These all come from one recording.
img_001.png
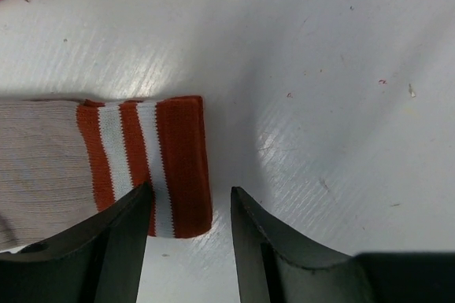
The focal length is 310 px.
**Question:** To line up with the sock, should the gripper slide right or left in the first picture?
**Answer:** Left.

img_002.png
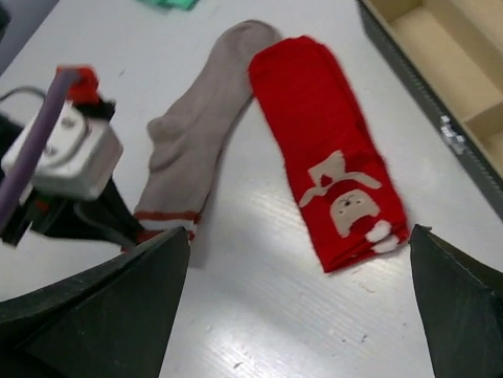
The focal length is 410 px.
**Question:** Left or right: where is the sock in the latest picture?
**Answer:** Right.

